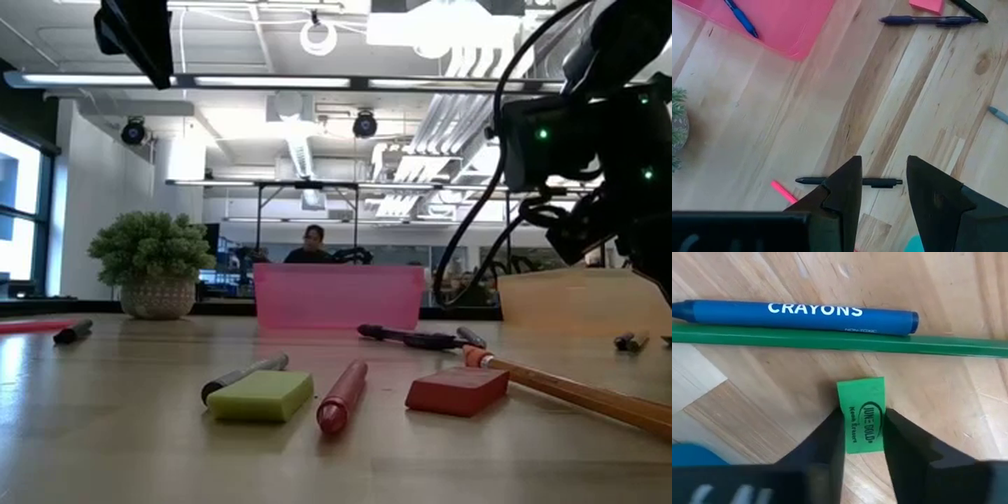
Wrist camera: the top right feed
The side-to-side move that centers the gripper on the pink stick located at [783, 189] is 12.7 cm left.
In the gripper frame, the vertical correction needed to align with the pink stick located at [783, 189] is 13.0 cm down.
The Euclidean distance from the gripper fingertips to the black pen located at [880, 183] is 21.2 cm.
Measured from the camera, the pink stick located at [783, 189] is 31.1 cm away.
